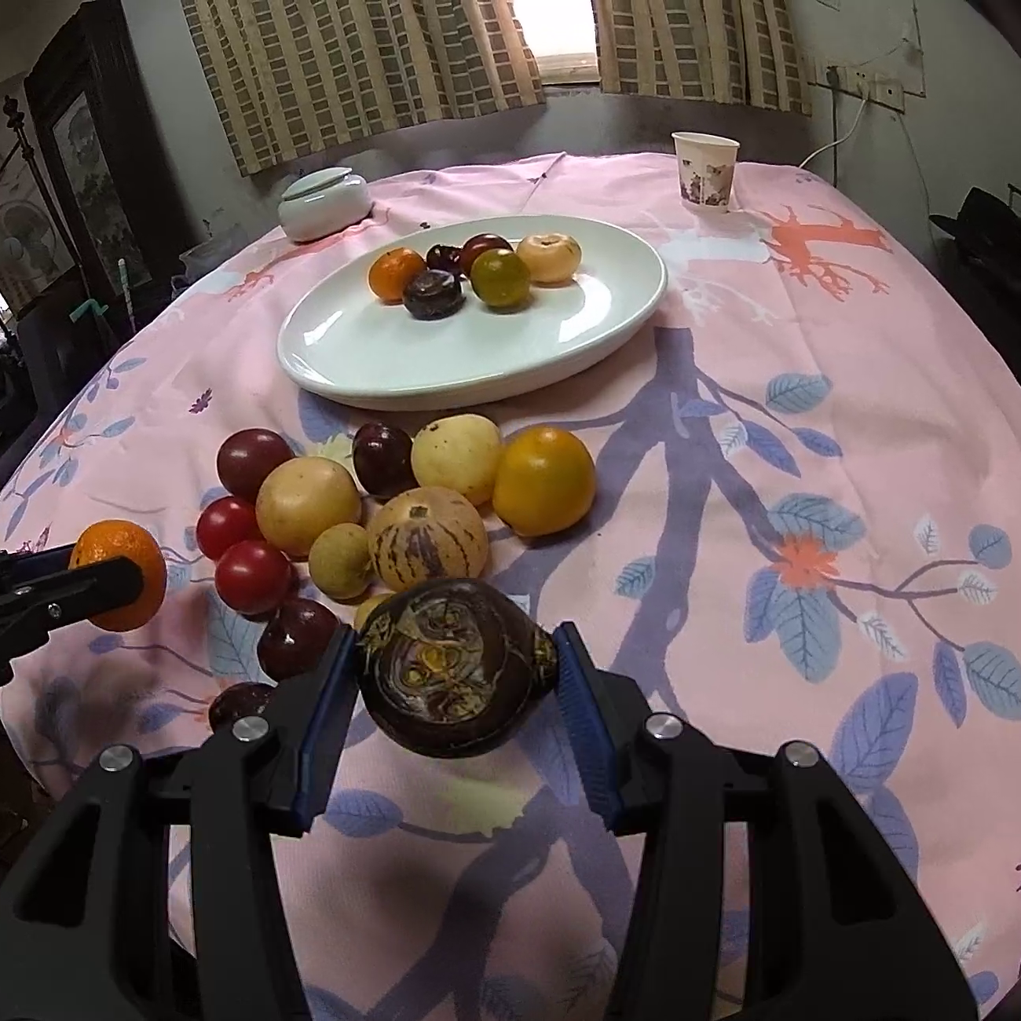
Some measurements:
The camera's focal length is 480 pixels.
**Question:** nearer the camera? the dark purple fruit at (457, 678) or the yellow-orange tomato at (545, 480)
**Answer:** The dark purple fruit is in front.

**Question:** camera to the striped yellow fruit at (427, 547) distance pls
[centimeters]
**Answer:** That's 15.5cm.

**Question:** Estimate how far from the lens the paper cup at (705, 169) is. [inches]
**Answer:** Its depth is about 13.5in.

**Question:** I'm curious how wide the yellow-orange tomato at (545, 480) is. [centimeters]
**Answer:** Around 3.7cm, I'd say.

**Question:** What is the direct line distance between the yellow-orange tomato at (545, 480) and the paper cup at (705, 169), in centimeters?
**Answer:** Approximately 43.2cm.

